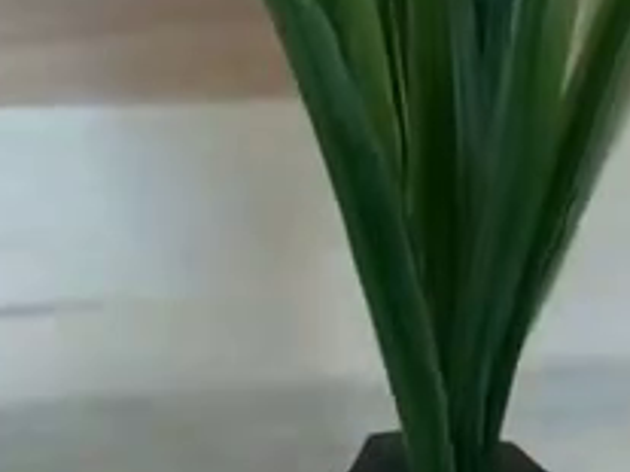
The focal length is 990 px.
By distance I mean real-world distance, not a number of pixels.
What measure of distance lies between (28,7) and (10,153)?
22mm

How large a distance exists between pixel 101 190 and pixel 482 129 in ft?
0.249

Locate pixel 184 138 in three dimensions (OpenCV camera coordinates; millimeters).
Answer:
(-20, -15, 157)

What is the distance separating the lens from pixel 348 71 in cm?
9.4

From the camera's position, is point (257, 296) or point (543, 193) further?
point (257, 296)

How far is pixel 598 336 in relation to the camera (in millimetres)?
169

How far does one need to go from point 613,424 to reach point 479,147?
0.298 feet

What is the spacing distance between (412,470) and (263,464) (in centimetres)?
6.7

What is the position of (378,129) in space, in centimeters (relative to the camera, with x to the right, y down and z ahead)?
(0.6, -1.0, 9.5)

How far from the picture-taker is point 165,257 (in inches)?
6.12

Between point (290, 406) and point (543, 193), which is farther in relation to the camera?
point (290, 406)

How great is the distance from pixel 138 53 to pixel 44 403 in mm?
56

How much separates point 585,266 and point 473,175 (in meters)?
0.081

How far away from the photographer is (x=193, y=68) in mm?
158

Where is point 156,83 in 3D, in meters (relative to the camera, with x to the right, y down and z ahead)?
(-0.024, -0.023, 0.157)

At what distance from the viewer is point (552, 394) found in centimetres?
16.7

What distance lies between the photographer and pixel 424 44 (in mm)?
97

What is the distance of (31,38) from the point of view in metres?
0.154

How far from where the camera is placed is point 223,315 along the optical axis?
15.7 cm

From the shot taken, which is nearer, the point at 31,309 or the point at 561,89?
the point at 561,89

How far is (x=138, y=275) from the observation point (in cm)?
15.4
